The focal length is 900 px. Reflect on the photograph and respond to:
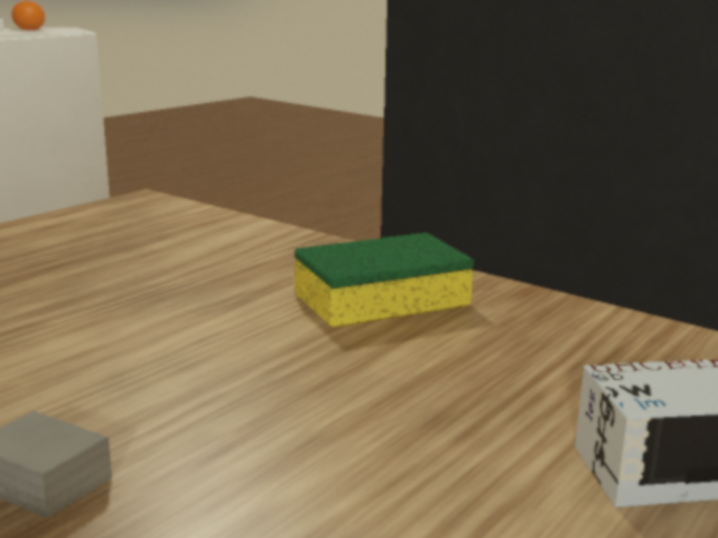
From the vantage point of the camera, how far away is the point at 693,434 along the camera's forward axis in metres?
0.320

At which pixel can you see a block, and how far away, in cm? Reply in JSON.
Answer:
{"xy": [40, 463], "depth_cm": 32.1}

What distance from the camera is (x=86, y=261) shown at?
581 millimetres

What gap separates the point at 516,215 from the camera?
943 millimetres

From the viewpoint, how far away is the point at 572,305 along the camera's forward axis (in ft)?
1.711

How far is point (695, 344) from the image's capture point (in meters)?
0.470

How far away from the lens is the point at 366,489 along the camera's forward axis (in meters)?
0.338

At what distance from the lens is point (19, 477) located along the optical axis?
1.055 feet

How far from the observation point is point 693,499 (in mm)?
330

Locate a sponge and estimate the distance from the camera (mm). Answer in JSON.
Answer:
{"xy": [382, 278], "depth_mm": 486}
